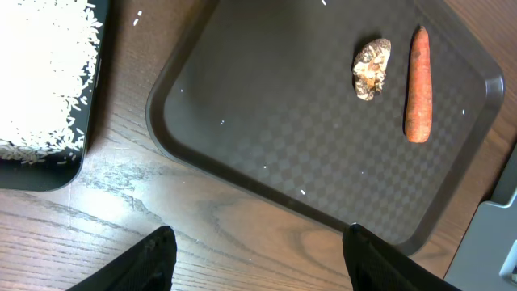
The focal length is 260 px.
Query: In the real world, how long is the orange carrot at (418,110)? Use a full sentence.
Result: At its longest, the orange carrot at (418,110) measures roughly 5.3 inches.
Query: How long is the small brownish food scrap at (370,63)? Use a full sentence.
Result: The real-world length of the small brownish food scrap at (370,63) comes to approximately 2.5 inches.
Query: What width must the gripper clear to close on the orange carrot at (418,110)? Use a full sentence.
Result: The span of the orange carrot at (418,110) from edge to edge is 1.0 inches.
Query: Is the width of the small brownish food scrap at (370,63) above 2 inches?
Result: no
Query: Please report the distance between the lens and the black tray at (259,116). Use a full sentence.
Result: The range from the camera to the black tray at (259,116) is 10.7 inches.
Query: Kindly provide the distance between the small brownish food scrap at (370,63) and the orange carrot at (418,110). Use a full sentence.
Result: Going straight from the small brownish food scrap at (370,63) to the orange carrot at (418,110) covers 3.7 inches.
